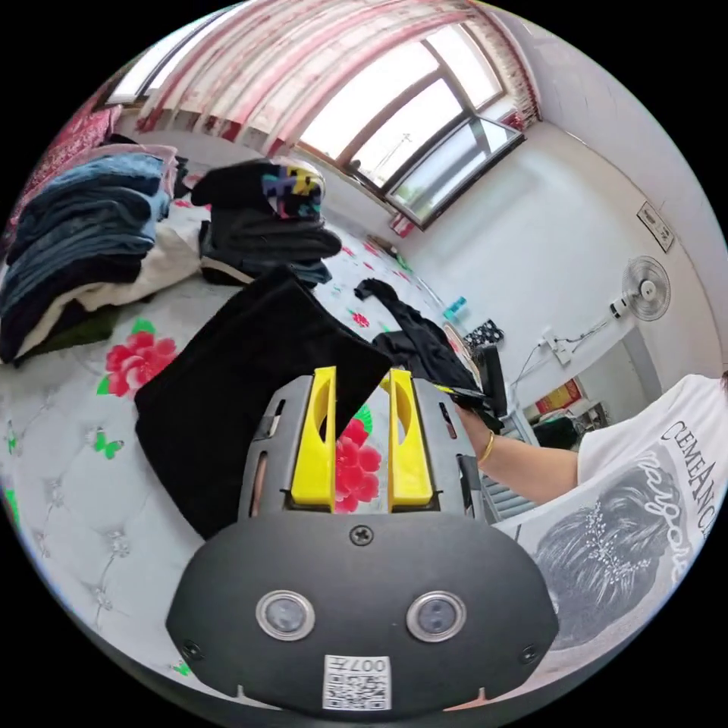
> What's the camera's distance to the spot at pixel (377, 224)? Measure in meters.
around 1.99 m
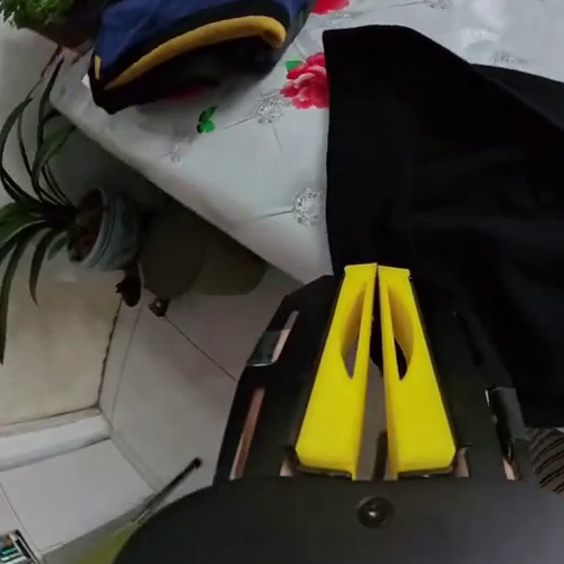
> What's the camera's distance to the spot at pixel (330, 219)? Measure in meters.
around 0.27 m
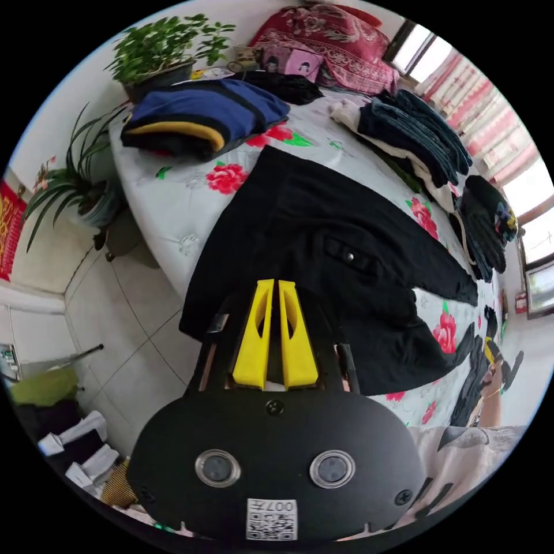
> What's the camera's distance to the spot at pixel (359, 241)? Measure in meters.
around 0.28 m
